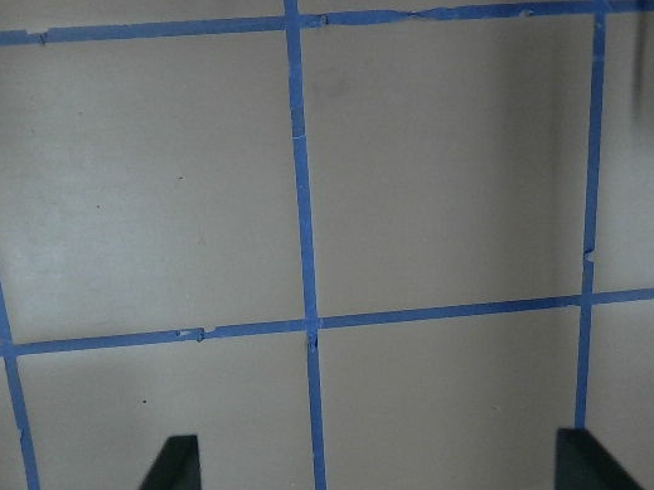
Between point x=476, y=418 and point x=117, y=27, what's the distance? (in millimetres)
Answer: ~438 millimetres
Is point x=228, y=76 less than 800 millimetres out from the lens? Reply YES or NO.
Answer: YES
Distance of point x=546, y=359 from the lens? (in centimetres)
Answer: ~52 centimetres
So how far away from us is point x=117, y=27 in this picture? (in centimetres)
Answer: ~42 centimetres
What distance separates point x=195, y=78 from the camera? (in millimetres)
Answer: ~436 millimetres
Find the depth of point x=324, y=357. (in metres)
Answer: ~0.50 metres
